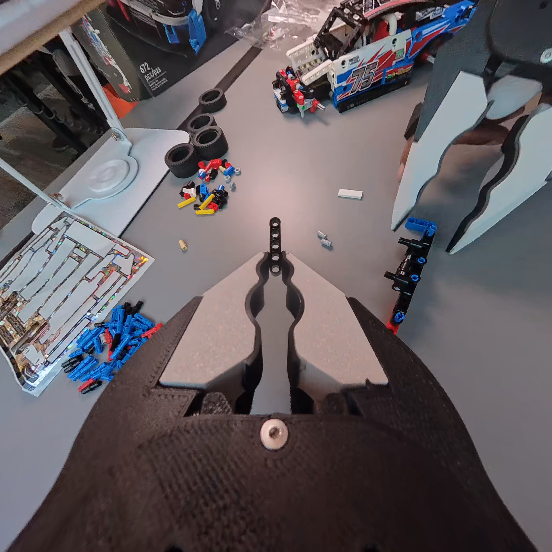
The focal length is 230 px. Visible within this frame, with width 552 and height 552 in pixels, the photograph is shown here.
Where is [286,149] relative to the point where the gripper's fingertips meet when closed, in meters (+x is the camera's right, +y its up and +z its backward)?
(0.014, 0.149, -0.146)

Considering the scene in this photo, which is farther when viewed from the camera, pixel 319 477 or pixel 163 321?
pixel 163 321

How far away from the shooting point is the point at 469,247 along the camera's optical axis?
0.196 metres

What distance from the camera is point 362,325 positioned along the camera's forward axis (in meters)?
0.083

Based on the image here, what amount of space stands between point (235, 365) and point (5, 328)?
348 millimetres

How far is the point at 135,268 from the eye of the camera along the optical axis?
0.849 feet

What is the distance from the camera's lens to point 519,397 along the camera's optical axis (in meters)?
0.148

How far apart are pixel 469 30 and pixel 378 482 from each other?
0.224 metres

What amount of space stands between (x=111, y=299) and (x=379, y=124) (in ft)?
1.210

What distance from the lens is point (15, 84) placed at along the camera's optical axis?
119.2cm

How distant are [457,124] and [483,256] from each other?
106mm

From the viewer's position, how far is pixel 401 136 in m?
0.268

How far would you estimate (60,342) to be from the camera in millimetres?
228

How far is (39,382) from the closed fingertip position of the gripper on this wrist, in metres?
0.256

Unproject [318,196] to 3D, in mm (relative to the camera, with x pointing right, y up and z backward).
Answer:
(46, 87, -254)

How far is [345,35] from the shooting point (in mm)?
303

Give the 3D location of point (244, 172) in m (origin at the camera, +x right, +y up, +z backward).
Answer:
(-0.040, 0.131, -0.294)

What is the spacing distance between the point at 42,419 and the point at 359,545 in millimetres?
289

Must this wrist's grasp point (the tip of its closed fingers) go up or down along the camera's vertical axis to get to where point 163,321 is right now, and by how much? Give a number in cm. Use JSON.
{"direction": "down", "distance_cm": 5.8}

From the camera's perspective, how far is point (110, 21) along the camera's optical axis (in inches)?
13.62

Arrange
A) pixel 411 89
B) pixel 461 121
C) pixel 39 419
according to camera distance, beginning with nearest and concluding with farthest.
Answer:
pixel 461 121, pixel 39 419, pixel 411 89

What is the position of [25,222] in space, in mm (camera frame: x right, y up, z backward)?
(-371, 79, -343)

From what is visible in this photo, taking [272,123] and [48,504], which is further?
[272,123]

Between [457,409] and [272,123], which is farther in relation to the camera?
[272,123]

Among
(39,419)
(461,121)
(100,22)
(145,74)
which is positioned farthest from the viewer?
(145,74)

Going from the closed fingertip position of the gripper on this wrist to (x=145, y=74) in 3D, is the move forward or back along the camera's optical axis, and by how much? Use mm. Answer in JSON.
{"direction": "forward", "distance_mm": 255}

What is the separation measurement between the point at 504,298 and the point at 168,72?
59.4 centimetres
